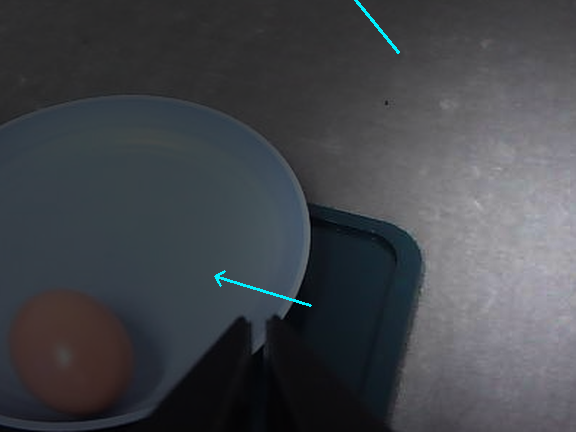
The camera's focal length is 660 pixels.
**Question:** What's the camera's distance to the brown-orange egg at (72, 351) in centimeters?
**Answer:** Estimated at 25.3 cm.

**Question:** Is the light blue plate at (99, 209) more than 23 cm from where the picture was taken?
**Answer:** Yes

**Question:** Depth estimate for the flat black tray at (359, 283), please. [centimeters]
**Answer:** Looks like 33.0 cm.

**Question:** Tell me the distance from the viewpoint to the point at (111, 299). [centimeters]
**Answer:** The point at (111, 299) sits about 31.6 cm away.

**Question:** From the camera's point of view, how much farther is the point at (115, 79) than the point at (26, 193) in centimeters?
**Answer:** About 9.4 cm.

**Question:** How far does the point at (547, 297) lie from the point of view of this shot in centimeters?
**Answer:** Its depth is about 33.4 cm.

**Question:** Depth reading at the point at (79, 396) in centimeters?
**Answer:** It's 25.1 cm away.

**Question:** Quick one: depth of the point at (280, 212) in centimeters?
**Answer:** The camera is 33.6 cm from the point at (280, 212).

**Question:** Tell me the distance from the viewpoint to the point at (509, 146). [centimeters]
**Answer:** Approximately 41.0 cm.

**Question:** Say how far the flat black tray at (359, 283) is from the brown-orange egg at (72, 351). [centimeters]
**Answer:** Around 14.2 cm.

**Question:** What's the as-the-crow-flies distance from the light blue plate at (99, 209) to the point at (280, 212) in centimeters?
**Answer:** Best guess: 9.9 cm.

